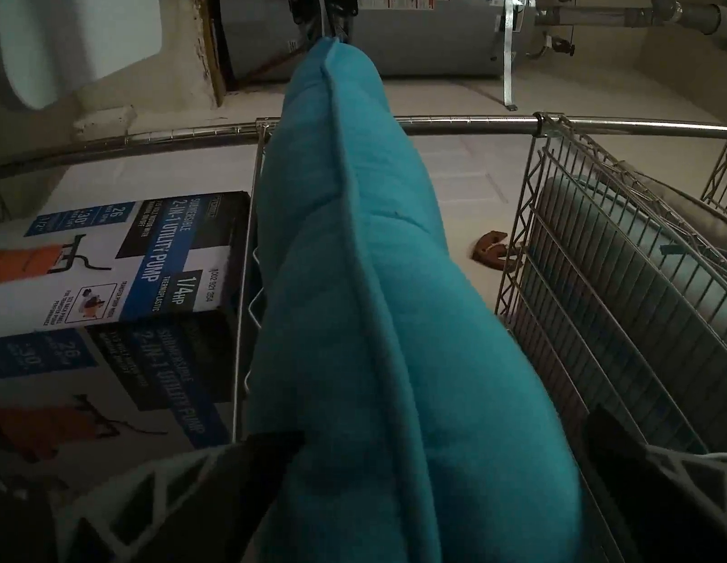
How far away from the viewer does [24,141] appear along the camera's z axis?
1430 mm

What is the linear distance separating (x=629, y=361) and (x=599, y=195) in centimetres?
20.4

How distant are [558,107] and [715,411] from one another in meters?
2.057

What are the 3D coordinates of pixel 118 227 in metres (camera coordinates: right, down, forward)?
(-0.246, -0.056, 0.458)

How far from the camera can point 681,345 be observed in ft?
1.203

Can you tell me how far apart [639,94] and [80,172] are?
276.4cm

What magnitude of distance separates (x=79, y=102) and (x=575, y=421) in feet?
7.202

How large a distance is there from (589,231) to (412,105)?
1684 millimetres

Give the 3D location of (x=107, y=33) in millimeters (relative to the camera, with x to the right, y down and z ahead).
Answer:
(-300, -286, 497)

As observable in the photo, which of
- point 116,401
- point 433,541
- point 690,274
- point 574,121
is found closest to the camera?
point 433,541

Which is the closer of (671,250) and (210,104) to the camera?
(671,250)

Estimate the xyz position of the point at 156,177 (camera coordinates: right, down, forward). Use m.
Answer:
(-0.732, -0.368, 1.616)

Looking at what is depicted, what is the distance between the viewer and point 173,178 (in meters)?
1.608

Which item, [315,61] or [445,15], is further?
[445,15]

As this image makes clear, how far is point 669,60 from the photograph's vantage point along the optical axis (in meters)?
2.355

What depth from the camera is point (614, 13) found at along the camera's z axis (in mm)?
2019

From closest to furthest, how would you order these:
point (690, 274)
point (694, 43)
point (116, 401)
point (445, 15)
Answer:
point (690, 274)
point (116, 401)
point (445, 15)
point (694, 43)

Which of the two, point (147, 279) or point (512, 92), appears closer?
point (147, 279)

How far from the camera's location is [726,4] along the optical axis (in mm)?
1861

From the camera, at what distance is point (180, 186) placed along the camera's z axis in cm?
156.4

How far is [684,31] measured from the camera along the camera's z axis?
2.197m

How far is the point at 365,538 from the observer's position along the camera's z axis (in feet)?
0.304

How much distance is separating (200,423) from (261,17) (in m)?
1.835
